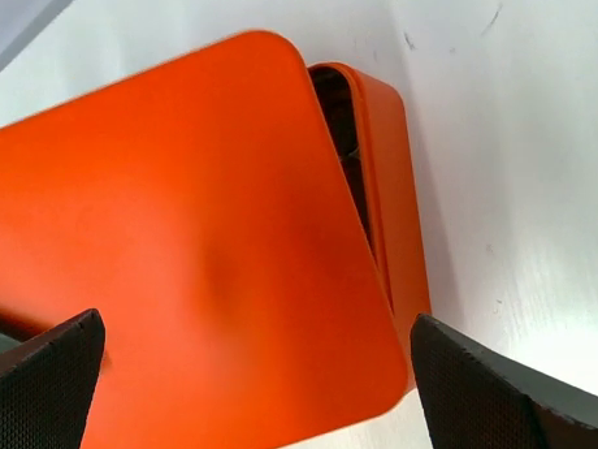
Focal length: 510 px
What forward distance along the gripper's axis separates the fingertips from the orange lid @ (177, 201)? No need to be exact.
approx. 8 centimeters
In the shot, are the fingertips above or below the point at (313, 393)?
above
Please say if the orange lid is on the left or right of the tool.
left
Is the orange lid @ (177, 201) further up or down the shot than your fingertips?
up
